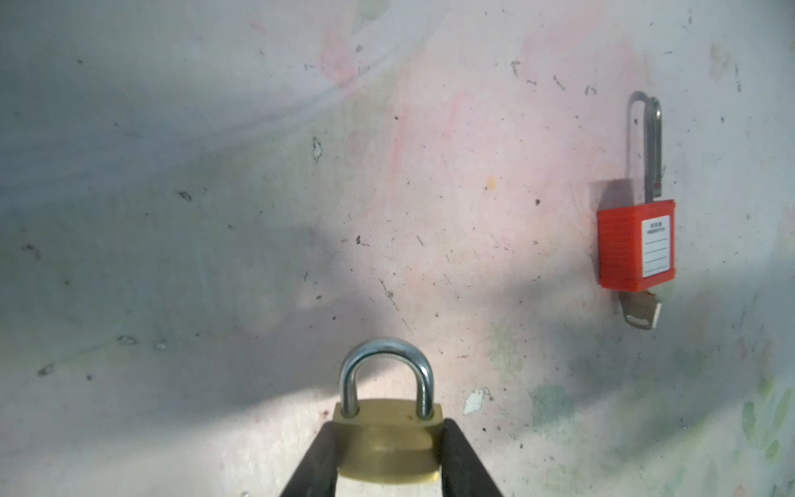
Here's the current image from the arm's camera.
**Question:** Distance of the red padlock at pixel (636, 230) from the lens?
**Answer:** The camera is separated from the red padlock at pixel (636, 230) by 153mm.

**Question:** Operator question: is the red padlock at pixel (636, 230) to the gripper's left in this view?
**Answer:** No.

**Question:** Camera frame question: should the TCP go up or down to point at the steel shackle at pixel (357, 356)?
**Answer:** To be aimed dead at the steel shackle at pixel (357, 356), I should move in my camera view up.

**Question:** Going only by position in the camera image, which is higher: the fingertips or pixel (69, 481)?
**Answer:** The fingertips are higher in the camera image.

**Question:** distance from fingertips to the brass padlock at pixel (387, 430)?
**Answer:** The gap between the jaw tips and the brass padlock at pixel (387, 430) is about 11mm.

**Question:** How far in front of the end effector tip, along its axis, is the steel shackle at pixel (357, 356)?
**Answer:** For the fingertips to be even with the steel shackle at pixel (357, 356), the arm must advance 5mm.

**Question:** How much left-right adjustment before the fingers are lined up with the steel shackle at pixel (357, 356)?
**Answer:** Taken left-right from the claw, the steel shackle at pixel (357, 356) is located 8mm to the left.

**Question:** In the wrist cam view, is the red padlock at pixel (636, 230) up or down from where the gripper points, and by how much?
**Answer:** The up/down offset of the red padlock at pixel (636, 230) from the tool axis, in the gripper's own frame, is 38mm up.

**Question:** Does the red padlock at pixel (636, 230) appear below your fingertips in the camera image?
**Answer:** No.

